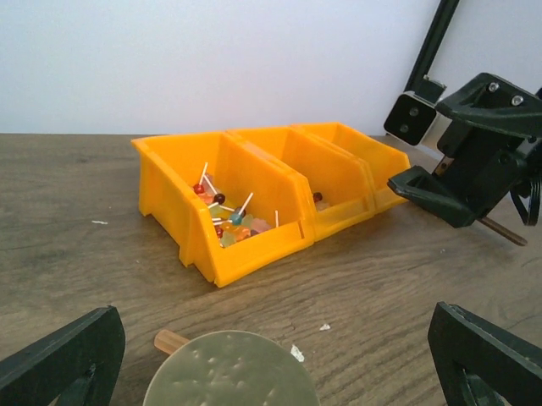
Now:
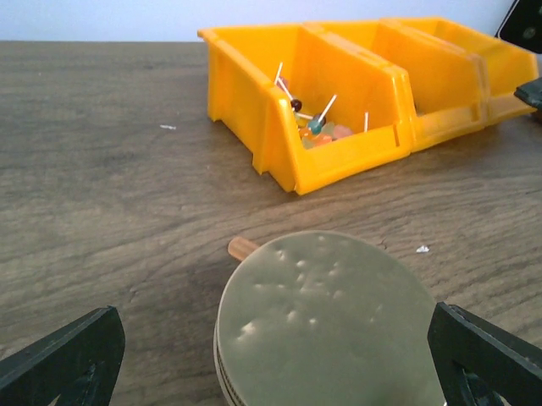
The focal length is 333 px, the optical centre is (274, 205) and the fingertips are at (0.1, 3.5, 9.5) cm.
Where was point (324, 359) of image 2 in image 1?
out of view
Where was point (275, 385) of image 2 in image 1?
out of view
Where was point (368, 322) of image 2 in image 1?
[262, 405]
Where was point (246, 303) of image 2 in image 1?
[166, 398]
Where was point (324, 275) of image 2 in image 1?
[230, 369]
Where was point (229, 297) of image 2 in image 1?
[152, 394]
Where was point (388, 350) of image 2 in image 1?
out of view
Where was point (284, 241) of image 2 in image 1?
[199, 341]
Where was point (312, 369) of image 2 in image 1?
out of view
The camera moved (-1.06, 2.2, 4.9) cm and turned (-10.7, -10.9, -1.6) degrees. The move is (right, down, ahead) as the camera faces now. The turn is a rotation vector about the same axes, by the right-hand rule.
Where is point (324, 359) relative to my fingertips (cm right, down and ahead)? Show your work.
Match in image 1: out of view, so can't triangulate
Estimated depth ≈ 10.5 cm
Right of the camera = (x − centre x) × depth ÷ focal length = (324 − 274) × 10.5 ÷ 333 = 1.6 cm
Down from the camera = (y − centre y) × depth ÷ focal length = (359 − 205) × 10.5 ÷ 333 = 4.9 cm
Offset = (right, down, depth) − fingertips = (1.6, 4.9, 10.5) − (0.1, 3.5, 9.5) = (1.5, 1.4, 1.0) cm
Between the fingers? maybe
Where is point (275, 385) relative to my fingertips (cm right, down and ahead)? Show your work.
Match in image 1: out of view, so can't triangulate
Estimated depth ≈ 9.8 cm
Right of the camera = (x − centre x) × depth ÷ focal length = (275 − 274) × 9.8 ÷ 333 = 0.0 cm
Down from the camera = (y − centre y) × depth ÷ focal length = (385 − 205) × 9.8 ÷ 333 = 5.3 cm
Offset = (right, down, depth) − fingertips = (0.0, 5.3, 9.8) − (0.1, 3.5, 9.5) = (-0.1, 1.8, 0.3) cm
Between the fingers? no
